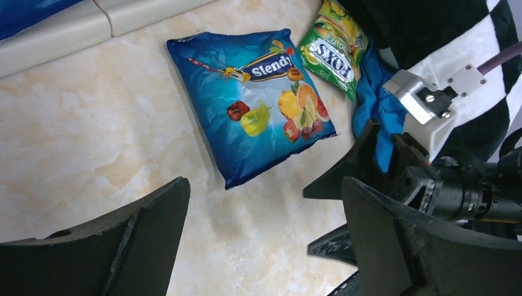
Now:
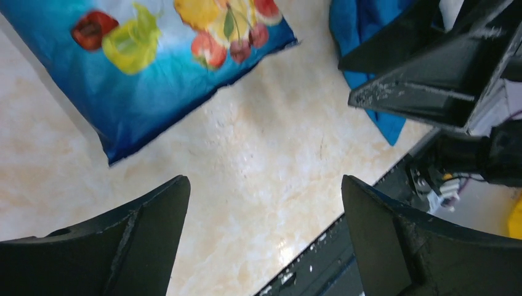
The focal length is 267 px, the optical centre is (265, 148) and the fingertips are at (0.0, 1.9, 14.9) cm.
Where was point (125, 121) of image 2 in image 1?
[242, 162]
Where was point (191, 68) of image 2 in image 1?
[281, 139]
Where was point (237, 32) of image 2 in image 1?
[307, 123]
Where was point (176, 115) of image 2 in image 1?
[267, 165]
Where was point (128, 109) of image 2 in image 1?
[245, 156]
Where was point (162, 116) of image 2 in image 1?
[260, 164]
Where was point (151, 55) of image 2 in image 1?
[263, 128]
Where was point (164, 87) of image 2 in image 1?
[265, 147]
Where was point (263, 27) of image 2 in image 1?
[320, 122]
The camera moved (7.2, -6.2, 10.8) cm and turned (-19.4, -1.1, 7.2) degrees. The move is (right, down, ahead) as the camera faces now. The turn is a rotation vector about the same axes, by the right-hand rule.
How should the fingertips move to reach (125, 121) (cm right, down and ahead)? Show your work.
Match in image 1: (242, 162)
Lens distortion: small
Corrected for the turn = (242, 162) rotated by (19.4, 1.1, -7.2) degrees = (243, 72)
Parallax in x = 243 - 125 = 118 px
Pixels from centre = 243 - 265 = -22 px
Depth = (focal length * move right - pixels from centre * move ahead) / parallax = (267 * 7.2 - (-22) * 10.8) / 118 = (1922.4 - (-237.6)) / 118 = 2160 / 118 = 18.3 cm
Right of the camera = (x - centre x) * depth / focal length = (125 - 265) * 18.3 / 267 = -9.6 cm
Down from the camera = (y - centre y) * depth / focal length = (121 - 148) * 18.3 / 267 = -1.9 cm
Offset = (right, down, depth) - fingertips = (-9.6, -1.9, 18.3) - (0.0, 1.9, 14.9) = (-9.6, -3.8, 3.4) cm
Would closing now pinch that exact spot? no
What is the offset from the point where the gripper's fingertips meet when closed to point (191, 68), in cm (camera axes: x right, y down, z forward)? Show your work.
Match in image 1: (281, 139)
Lens distortion: small
Corrected for the turn = (281, 139) rotated by (19.4, 1.1, -7.2) degrees = (280, 41)
Parallax in x = 280 - 191 = 89 px
Pixels from centre = 280 - 265 = 15 px
Depth = (focal length * move right - pixels from centre * move ahead) / parallax = (267 * 7.2 - 15 * 10.8) / 89 = (1922.4 - 162) / 89 = 1760.4 / 89 = 19.8 cm
Right of the camera = (x - centre x) * depth / focal length = (191 - 265) * 19.8 / 267 = -5.5 cm
Down from the camera = (y - centre y) * depth / focal length = (68 - 148) * 19.8 / 267 = -5.9 cm
Offset = (right, down, depth) - fingertips = (-5.5, -5.9, 19.8) - (0.0, 1.9, 14.9) = (-5.5, -7.8, 4.9) cm
Would closing now pinch that exact spot? no
